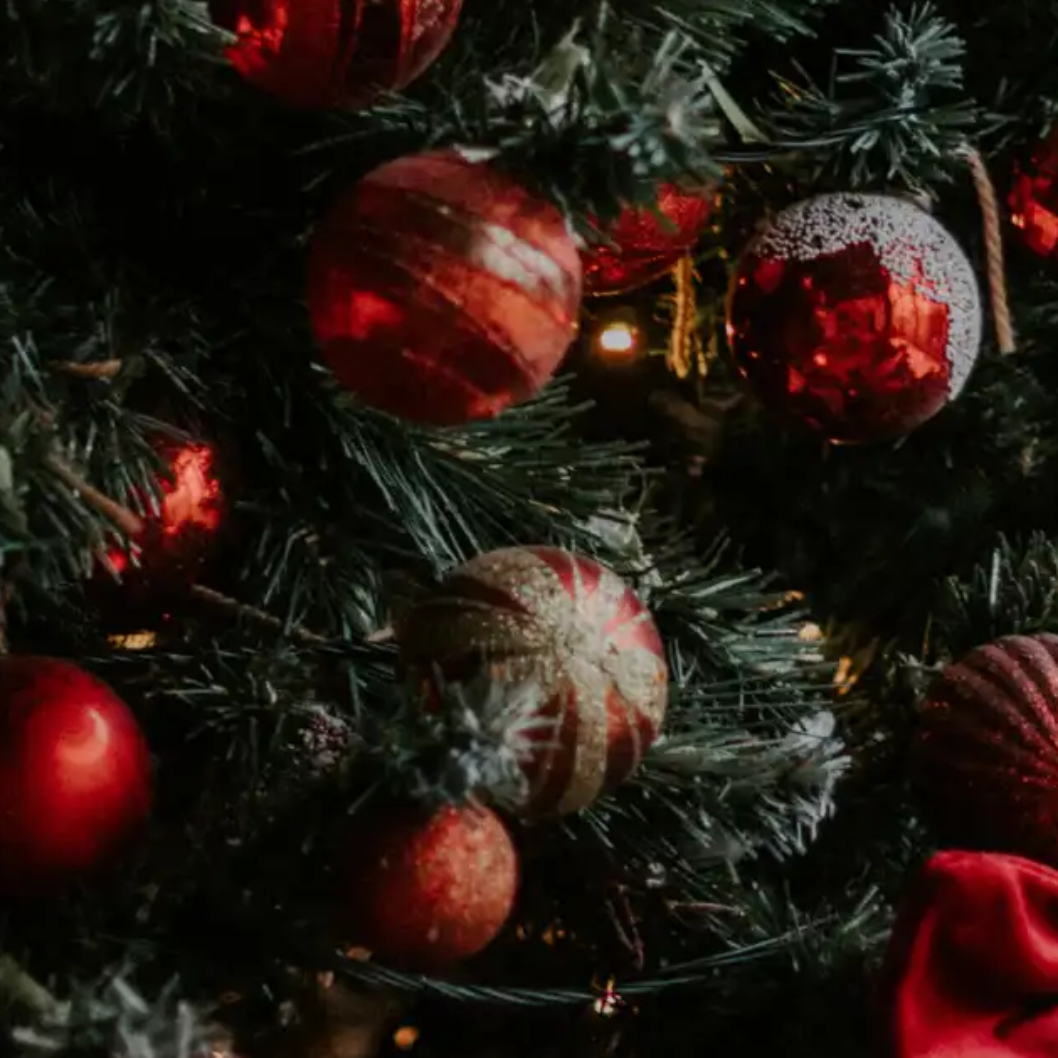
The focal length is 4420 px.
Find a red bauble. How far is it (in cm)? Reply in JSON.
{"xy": [550, 661], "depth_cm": 110.7}
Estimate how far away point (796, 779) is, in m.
1.212
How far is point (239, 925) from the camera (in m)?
1.107
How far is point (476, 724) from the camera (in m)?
1.035
